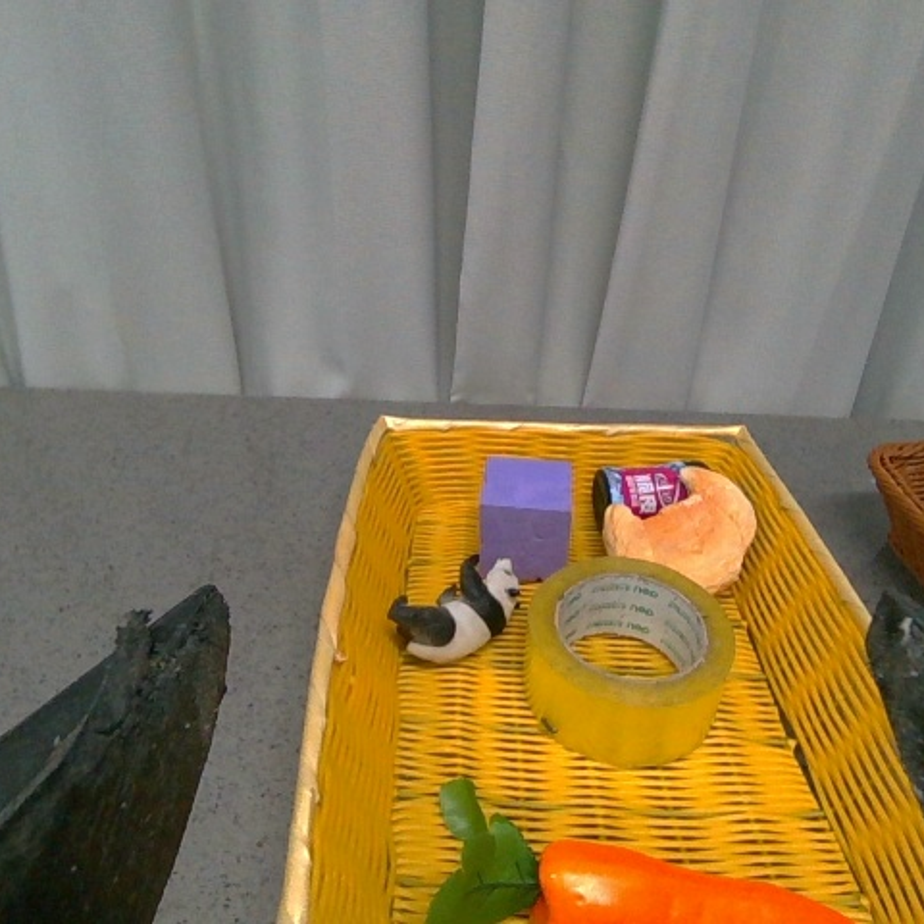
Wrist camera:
Q: Keeping the purple block at (528,503) visible while masking the smooth orange carrot at (684,898), from which side of the image should a card slide in: right or left?
A: right
Q: Should I tell a person facing the camera to turn to their left from the smooth orange carrot at (684,898) to find the purple block at (528,503)?
A: no
Q: With focus locked on the smooth orange carrot at (684,898), does the purple block at (528,503) sit behind the focus or in front of the focus?
A: behind the focus
